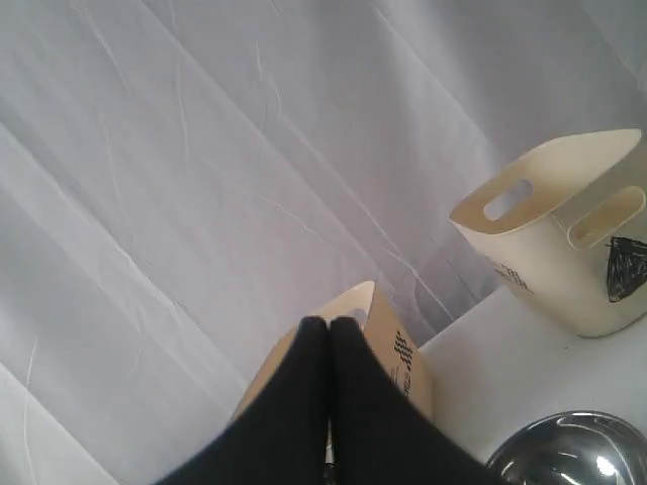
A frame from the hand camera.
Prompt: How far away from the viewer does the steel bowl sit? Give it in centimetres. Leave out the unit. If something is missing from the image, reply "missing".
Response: 33.2

